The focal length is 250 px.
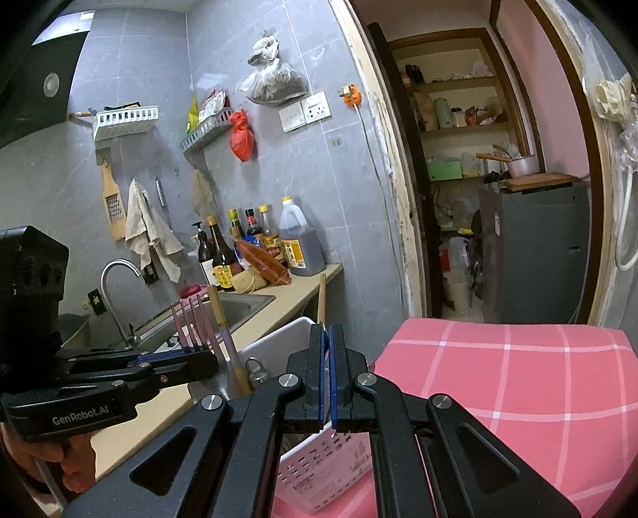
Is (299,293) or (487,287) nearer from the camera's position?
(299,293)

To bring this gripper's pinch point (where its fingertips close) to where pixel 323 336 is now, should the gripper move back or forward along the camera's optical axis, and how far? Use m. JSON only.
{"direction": "back", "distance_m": 0.020}

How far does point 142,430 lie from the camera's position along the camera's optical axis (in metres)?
0.26

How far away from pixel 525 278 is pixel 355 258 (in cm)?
79.4

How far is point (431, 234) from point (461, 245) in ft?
0.80

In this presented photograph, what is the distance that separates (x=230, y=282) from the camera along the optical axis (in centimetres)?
78.5

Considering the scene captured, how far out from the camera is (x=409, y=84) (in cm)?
137.6

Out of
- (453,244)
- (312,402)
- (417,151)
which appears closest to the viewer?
(312,402)

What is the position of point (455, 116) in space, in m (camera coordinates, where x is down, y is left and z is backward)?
(-1.130, -0.993, -1.360)

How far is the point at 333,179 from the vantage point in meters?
0.70

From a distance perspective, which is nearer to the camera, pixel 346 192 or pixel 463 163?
pixel 346 192

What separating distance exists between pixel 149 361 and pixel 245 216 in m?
0.87

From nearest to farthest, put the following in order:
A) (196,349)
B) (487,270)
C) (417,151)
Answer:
(196,349) < (487,270) < (417,151)

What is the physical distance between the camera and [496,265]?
97.5cm

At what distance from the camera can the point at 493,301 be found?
3.521ft

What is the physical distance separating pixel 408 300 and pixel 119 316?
0.97 m

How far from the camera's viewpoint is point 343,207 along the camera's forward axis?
0.72 m

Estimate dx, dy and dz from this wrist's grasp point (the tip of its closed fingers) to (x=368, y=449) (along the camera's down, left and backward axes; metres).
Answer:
(0.129, -0.043, -0.049)

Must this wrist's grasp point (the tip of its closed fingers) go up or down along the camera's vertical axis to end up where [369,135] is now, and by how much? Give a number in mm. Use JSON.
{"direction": "up", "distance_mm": 404}

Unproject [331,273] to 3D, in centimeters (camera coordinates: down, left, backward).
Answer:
(1.4, -3.1, -74.6)

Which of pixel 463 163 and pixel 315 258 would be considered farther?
pixel 463 163

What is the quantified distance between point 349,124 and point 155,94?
2.788 feet

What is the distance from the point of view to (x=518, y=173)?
893 millimetres

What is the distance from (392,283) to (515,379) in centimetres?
54.0

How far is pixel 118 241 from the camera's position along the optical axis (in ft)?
2.05

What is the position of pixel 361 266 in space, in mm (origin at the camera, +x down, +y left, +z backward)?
(-9, -128, -774)

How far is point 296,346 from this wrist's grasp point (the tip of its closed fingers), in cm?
8.2
